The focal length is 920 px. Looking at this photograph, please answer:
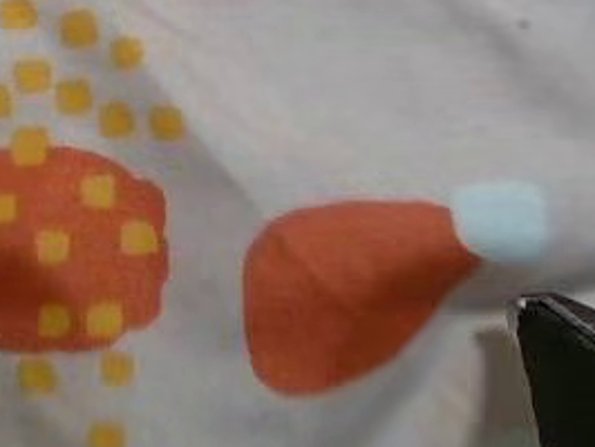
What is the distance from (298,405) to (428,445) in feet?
0.06

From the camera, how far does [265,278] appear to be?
0.11 meters

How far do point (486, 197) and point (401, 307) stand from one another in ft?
0.06

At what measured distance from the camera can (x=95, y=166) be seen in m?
0.11

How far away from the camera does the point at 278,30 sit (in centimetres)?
11.8

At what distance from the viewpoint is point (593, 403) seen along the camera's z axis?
0.10 metres

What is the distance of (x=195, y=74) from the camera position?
0.12m

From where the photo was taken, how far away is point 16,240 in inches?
4.26

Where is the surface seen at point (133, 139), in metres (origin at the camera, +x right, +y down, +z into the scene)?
(-0.021, -0.011, 0.113)

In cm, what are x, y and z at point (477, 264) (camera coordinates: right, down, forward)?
(2.2, 0.5, 11.8)

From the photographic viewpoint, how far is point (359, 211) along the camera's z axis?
0.11 meters

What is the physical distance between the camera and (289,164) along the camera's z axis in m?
0.11

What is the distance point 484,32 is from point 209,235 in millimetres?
45

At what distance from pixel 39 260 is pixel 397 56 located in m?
0.05

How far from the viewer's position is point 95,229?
0.11 m

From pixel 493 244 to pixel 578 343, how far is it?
0.02 metres

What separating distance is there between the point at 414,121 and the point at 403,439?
0.04 m

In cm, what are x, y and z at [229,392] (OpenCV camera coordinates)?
(-0.8, 2.0, 11.2)
